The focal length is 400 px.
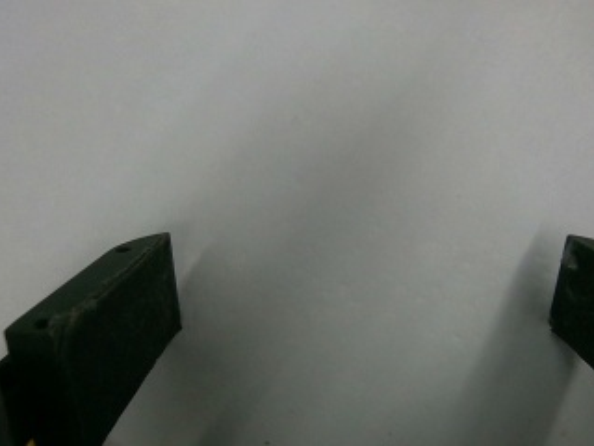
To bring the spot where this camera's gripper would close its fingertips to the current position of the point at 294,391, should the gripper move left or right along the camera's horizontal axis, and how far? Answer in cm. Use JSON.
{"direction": "left", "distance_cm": 1.9}

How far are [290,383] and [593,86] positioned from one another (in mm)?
115

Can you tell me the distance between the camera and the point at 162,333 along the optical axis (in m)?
0.081

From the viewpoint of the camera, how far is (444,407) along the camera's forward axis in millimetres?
89

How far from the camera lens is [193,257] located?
0.104 m

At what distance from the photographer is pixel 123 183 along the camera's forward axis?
4.35 inches

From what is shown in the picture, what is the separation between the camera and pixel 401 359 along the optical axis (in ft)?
0.305

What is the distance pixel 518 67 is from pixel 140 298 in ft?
0.373

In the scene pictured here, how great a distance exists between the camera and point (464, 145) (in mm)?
105

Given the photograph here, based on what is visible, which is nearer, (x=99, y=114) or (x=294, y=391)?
(x=294, y=391)

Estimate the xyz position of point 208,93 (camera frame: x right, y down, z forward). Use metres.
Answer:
(-0.025, -0.036, 0.115)

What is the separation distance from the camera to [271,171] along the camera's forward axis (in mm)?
108

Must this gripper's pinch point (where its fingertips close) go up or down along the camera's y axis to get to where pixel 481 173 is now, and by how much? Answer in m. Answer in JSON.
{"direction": "up", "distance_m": 0.021}

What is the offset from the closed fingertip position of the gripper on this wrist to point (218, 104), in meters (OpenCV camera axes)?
(-0.040, -0.040, 0.002)

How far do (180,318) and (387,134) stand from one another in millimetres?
71

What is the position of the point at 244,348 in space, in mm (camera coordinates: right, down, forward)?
(-12, 30, 97)

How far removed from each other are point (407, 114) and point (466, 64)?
0.079 feet

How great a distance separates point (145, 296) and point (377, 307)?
0.052 m

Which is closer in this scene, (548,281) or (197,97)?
(548,281)

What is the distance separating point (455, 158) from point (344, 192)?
0.031 meters

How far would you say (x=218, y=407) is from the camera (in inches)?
3.70

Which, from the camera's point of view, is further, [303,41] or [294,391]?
[303,41]

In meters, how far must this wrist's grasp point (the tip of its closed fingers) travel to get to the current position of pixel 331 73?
0.051

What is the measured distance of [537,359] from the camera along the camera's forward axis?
3.55 inches

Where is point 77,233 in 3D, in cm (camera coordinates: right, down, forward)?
(-5.6, 0.3, 10.8)
